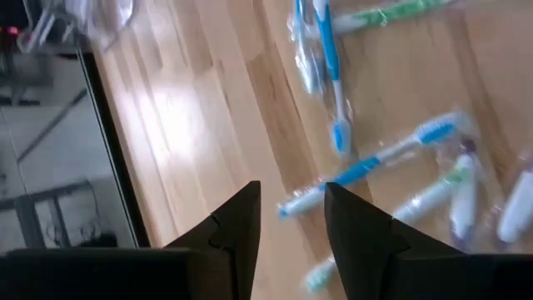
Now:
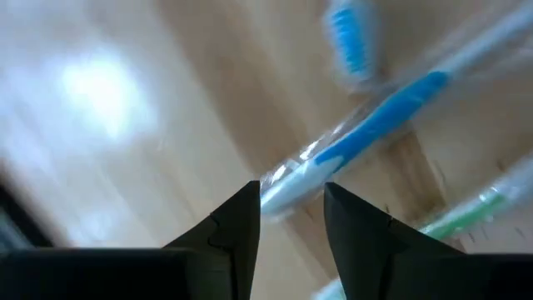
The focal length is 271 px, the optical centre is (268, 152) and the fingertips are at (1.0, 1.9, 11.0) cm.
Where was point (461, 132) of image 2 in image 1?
[387, 186]
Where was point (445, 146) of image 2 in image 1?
[380, 190]
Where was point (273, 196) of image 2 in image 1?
[295, 205]
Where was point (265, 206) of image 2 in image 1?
[289, 209]
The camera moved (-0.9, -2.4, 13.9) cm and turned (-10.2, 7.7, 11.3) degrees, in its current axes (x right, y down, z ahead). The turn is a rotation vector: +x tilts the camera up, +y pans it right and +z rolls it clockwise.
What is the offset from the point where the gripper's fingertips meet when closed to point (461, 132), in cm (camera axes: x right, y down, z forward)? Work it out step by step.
In image 1: (387, 186)
Lens distortion: small
Without the rotation = (387, 186) rotated by (10.2, -7.7, -11.3) degrees = (345, 118)
Shift in x = 345 − 461 = -116 px
Pixels from centre = 345 − 268 = 77 px
Depth = (focal length × move right − pixels from centre × move ahead) / shift = (271 × (-0.9) − 77 × 13.9) / (-116) = (-243.9 − 1070.3) / (-116) = -1314.2 / (-116) = 11.3 cm
Right of the camera ≈ 8.2 cm
Down from the camera ≈ -0.8 cm
From the fingertips = (right, down, depth) − fingertips = (8.2, -0.8, 11.3) − (1.0, 1.9, 11.0) = (7.2, -2.7, 0.3) cm
Would closing now pinch that exact spot? no
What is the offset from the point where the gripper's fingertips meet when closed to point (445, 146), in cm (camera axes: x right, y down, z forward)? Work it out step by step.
In image 1: (380, 190)
Lens distortion: small
Without the rotation = (380, 190) rotated by (10.2, -7.7, -11.3) degrees = (340, 123)
Shift in x = 340 − 445 = -105 px
Pixels from centre = 340 − 268 = 72 px
Depth = (focal length × move right − pixels from centre × move ahead) / shift = (271 × (-0.9) − 72 × 13.9) / (-105) = (-243.9 − 1000.8) / (-105) = -1244.7 / (-105) = 11.9 cm
Right of the camera = (x − centre x) × depth / focal length = (445 − 268) × 11.9 / 271 = 7.8 cm
Down from the camera = (y − centre y) × depth / focal length = (146 − 152) × 11.9 / 271 = -0.3 cm
From the fingertips = (right, down, depth) − fingertips = (7.8, -0.3, 11.9) − (1.0, 1.9, 11.0) = (6.8, -2.2, 0.9) cm
Would closing now pinch that exact spot? no
